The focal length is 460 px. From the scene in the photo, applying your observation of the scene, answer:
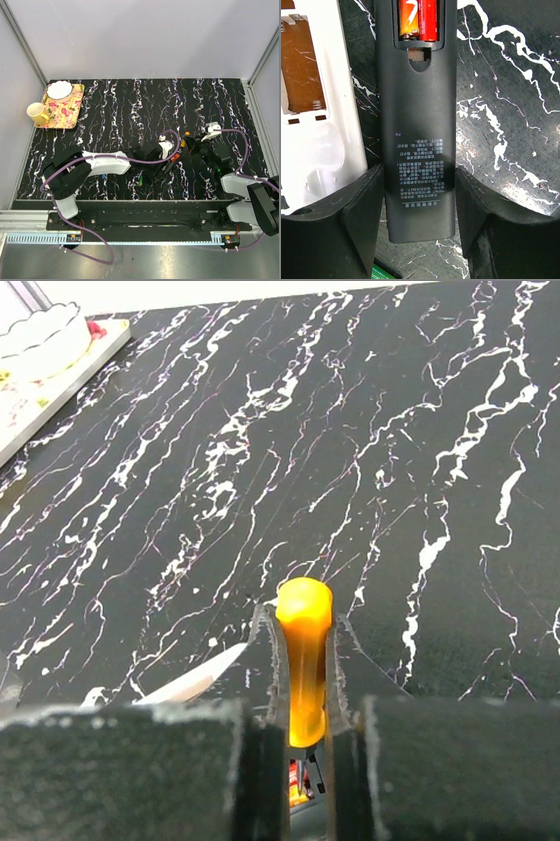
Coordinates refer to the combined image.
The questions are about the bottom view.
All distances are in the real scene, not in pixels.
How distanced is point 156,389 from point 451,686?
1.539 ft

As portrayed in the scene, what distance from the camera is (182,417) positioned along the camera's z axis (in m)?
0.488

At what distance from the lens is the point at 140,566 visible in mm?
378

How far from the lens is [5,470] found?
0.556 metres

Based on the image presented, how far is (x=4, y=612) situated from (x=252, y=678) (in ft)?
1.267

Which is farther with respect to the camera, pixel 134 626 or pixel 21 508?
pixel 21 508

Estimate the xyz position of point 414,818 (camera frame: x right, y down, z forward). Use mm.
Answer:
(10, 19, 32)

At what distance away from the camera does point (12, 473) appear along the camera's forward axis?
547mm

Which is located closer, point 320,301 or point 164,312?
point 320,301

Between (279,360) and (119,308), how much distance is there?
40.2 centimetres

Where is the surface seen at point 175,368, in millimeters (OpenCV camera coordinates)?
(-125, -233, 563)

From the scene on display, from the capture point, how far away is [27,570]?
0.430 metres

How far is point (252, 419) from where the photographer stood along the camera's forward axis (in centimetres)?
44.3

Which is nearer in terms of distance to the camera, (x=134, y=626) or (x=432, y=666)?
(x=432, y=666)

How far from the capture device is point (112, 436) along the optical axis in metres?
0.517

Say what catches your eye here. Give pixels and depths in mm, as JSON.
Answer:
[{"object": "orange battery", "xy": [303, 613], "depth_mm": 121}]

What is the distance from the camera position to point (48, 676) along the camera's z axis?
13.56 inches

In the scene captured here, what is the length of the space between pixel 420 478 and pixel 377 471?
1.37 inches
